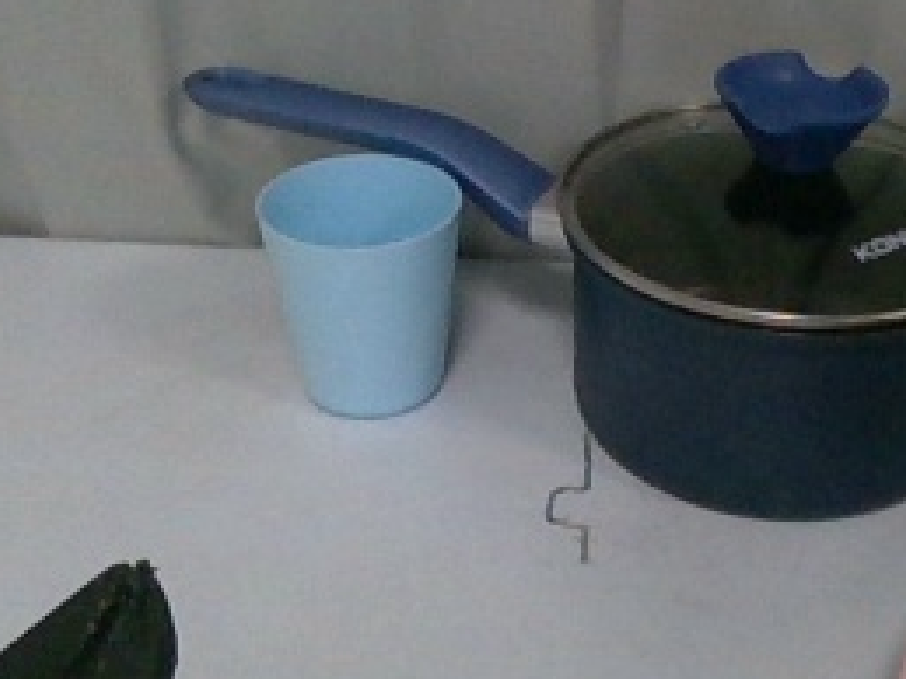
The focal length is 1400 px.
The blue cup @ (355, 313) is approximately 0.065 meters in width.
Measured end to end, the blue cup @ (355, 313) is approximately 0.102 meters.
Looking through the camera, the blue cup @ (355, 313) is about 0.515 meters away.
